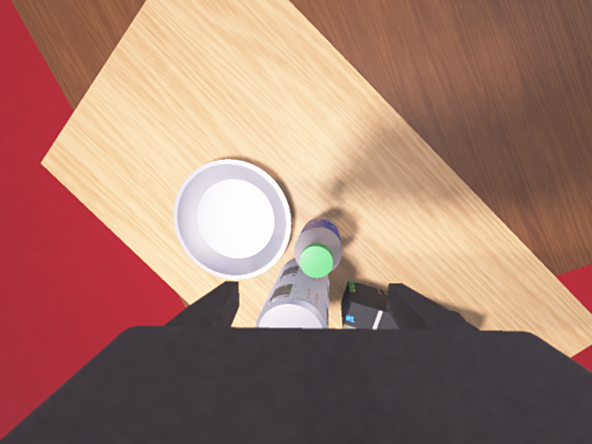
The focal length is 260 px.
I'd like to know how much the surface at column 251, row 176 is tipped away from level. 36 degrees.
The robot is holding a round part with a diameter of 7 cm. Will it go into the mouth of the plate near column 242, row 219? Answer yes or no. Yes.
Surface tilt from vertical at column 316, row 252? 90 degrees.
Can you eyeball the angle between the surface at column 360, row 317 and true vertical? 90 degrees.
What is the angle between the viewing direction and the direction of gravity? 13 degrees.
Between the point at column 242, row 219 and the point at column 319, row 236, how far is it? 13 cm.
